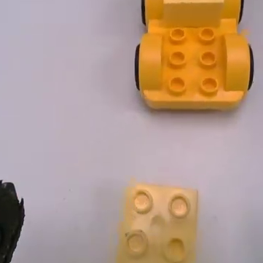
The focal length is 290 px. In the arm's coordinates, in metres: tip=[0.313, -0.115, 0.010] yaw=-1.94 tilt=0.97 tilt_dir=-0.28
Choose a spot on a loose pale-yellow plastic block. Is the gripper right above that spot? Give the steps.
Loose pale-yellow plastic block: pixel (159, 229)
Going straight down, the gripper lands at: (164, 210)
Error right in the picture ~ -0.002 m
Error up in the picture ~ -0.008 m
Picture right, in the arm's axes = (cos(yaw), sin(yaw)) = (cos(-1.94), sin(-1.94)) = (-0.361, -0.933)
Picture up, in the arm's axes = (-sin(yaw), cos(yaw)) = (0.933, -0.361)
Move = error right * picture right + error up * picture up = -0.002 * (-0.361, -0.933) + (-0.008) * (0.933, -0.361) = (-0.007, 0.005) m
Target = tip + move = (0.313, -0.115) + (-0.007, 0.005) = (0.306, -0.110) m
Distance to move = sqrt((-0.007)**2 + 0.005**2) = 0.009 m
Lined up (within 0.02 m)? 0.009 < 0.02, so yes
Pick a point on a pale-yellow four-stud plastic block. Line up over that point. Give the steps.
Pale-yellow four-stud plastic block: pixel (192, 12)
Going straight down, the gripper lands at: (164, 210)
Error right in the picture ~ 0.019 m
Error up in the picture ~ 0.097 m
Picture right, in the arm's axes = (cos(yaw), sin(yaw)) = (cos(-1.94), sin(-1.94)) = (-0.361, -0.933)
Picture up, in the arm's axes = (-sin(yaw), cos(yaw)) = (0.933, -0.361)
Move = error right * picture right + error up * picture up = 0.019 * (-0.361, -0.933) + 0.097 * (0.933, -0.361) = (0.084, -0.053) m
Target = tip + move = (0.313, -0.115) + (0.084, -0.053) = (0.397, -0.168) m
Distance to move = sqrt(0.084**2 + (-0.053)**2) = 0.099 m
Already lined up (within 0.02 m)? 0.099 >= 0.02, so no
